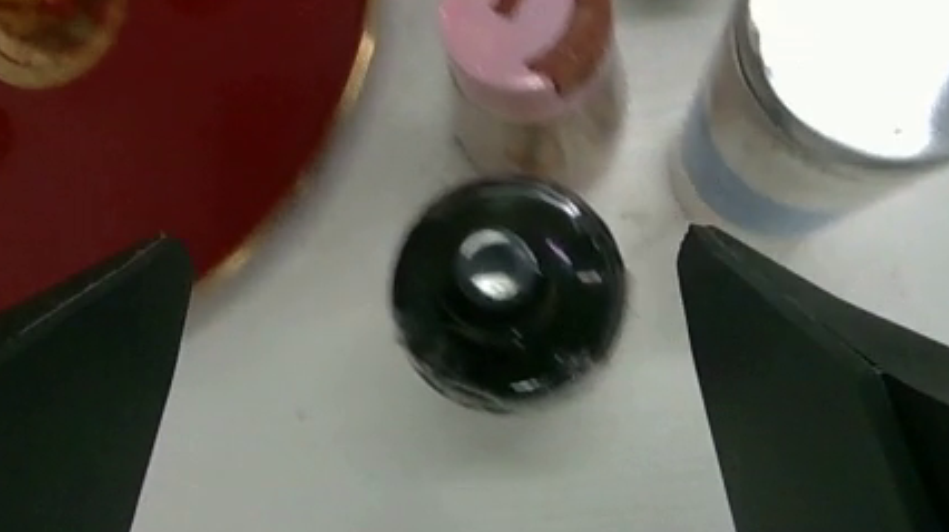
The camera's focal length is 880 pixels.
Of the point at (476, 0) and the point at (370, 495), the point at (370, 495) is lower.
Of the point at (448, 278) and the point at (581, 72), the point at (448, 278) is higher.
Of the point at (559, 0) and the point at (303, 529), the point at (559, 0) is higher.
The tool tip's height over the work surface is 0.17 m.
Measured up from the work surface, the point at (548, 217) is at 0.12 m.
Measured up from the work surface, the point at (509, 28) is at 0.11 m.
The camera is 0.32 m above the work surface.
